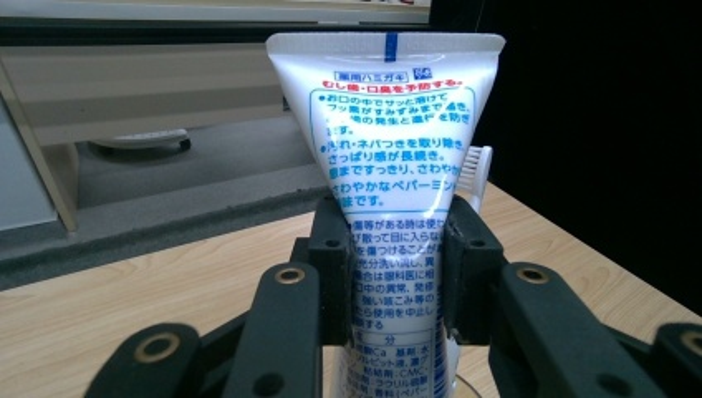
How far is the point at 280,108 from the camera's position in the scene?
1351 mm

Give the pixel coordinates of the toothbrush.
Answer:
(477, 169)

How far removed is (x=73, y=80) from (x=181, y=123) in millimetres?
302

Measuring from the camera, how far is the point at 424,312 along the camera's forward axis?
0.086 meters

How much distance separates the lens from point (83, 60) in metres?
0.979

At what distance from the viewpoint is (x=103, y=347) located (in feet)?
0.954

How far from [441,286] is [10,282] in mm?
1352

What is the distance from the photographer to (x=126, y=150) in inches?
63.94

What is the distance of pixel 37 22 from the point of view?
0.787 meters

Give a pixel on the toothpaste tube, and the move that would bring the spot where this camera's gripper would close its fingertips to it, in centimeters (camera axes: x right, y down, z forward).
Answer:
(389,191), offset (0.0, -0.9, -2.6)

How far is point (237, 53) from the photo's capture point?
1.165 m

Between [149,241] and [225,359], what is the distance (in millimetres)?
1280

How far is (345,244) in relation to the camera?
3.07 inches

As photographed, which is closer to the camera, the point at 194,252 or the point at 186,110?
the point at 194,252

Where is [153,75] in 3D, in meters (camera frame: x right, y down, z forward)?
(-0.601, -0.375, 1.082)

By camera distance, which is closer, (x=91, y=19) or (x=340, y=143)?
(x=340, y=143)

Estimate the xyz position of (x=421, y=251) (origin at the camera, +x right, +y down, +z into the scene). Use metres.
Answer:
(0.017, 0.012, 0.087)

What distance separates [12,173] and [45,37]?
502 mm

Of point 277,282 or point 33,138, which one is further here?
point 33,138
